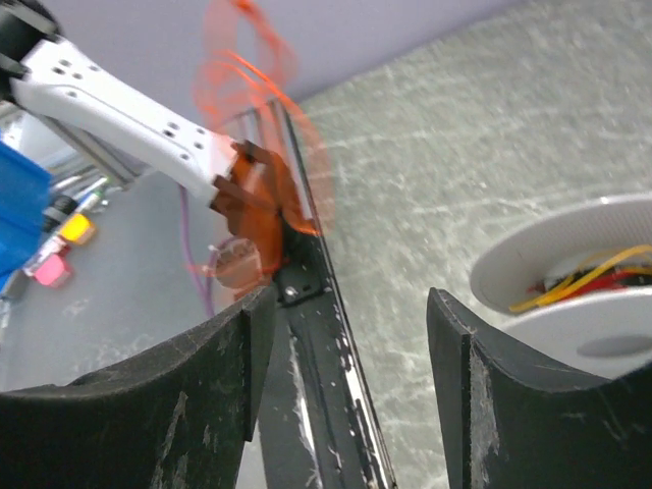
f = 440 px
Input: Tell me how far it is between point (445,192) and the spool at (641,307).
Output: Approximately 0.330 m
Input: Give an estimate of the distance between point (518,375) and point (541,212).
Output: Approximately 0.473 m
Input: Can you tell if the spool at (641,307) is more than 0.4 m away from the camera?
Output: Nope
